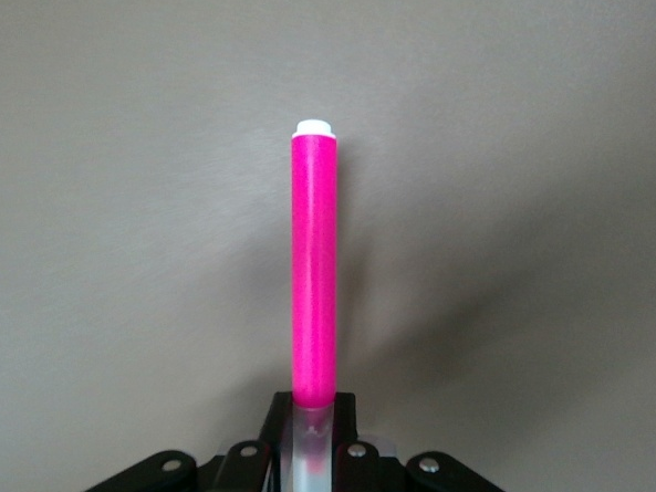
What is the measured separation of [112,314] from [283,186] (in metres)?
0.090

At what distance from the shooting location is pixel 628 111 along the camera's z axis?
0.540 feet

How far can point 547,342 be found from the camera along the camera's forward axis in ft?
0.575

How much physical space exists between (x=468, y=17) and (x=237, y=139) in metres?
0.101

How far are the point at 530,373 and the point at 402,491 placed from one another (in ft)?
0.321

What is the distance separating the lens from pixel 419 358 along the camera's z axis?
178 mm

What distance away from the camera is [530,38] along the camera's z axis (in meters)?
0.163

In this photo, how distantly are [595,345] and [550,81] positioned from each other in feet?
0.359

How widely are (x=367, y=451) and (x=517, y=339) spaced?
91mm

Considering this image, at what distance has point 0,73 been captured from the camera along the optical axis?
172mm

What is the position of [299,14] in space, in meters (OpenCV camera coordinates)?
(-0.011, -0.088, 0.166)

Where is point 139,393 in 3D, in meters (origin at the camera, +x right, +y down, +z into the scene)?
(-0.081, 0.063, 0.184)

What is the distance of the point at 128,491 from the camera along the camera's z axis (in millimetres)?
99

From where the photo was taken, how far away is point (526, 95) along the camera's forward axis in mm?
166

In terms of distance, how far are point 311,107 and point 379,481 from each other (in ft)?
0.433

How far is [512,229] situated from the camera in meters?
0.171

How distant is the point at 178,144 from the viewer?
0.173 m

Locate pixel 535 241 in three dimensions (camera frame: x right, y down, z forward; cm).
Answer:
(8.4, -0.2, 17.1)
